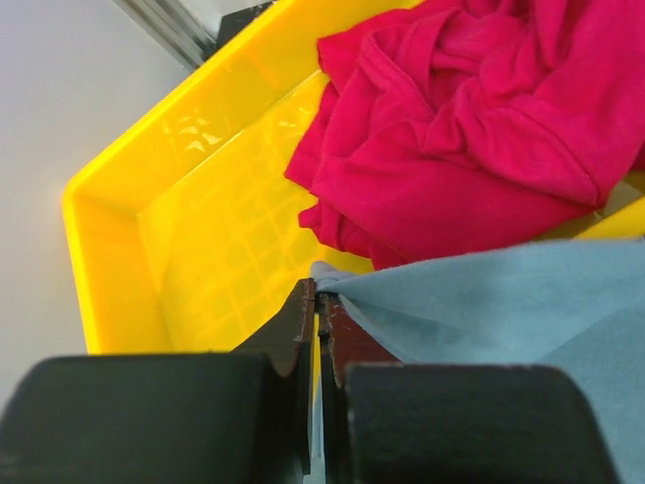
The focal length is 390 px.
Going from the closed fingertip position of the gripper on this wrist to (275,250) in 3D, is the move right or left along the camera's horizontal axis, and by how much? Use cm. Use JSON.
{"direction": "left", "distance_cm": 3.2}

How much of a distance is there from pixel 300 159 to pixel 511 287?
163 millimetres

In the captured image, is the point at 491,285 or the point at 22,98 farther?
the point at 22,98

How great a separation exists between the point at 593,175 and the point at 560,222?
0.024 metres

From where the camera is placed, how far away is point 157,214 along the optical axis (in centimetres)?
33.8

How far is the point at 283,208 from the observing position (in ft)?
0.942

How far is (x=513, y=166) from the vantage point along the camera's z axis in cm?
16.0

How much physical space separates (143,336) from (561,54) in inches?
11.51

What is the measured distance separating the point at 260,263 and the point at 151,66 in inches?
9.38

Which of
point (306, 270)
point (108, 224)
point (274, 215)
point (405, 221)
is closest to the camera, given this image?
point (405, 221)

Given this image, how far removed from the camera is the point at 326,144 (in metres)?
0.223

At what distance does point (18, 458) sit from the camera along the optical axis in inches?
1.15

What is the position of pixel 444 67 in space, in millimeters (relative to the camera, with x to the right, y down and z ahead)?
(64, -95, 208)

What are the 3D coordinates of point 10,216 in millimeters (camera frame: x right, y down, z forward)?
(-217, -20, 269)

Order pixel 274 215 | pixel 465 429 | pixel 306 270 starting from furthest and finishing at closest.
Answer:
pixel 274 215 → pixel 306 270 → pixel 465 429

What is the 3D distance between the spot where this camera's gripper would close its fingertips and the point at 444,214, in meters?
0.072

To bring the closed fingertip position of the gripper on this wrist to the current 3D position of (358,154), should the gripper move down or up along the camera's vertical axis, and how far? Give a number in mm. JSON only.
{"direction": "up", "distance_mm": 64}

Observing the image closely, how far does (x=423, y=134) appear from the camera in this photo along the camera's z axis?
173mm

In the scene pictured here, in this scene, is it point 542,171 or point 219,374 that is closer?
point 219,374

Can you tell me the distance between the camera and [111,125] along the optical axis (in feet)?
1.105

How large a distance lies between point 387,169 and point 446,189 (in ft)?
0.096

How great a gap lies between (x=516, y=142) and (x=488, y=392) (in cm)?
15.5

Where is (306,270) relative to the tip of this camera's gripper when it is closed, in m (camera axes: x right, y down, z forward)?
(-0.010, -0.002, 0.116)

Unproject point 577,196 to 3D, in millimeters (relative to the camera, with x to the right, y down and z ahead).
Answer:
(103, -20, 158)

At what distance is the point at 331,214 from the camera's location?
21.8 cm

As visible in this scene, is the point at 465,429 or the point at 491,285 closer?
the point at 465,429

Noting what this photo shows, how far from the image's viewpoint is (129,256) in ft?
1.025
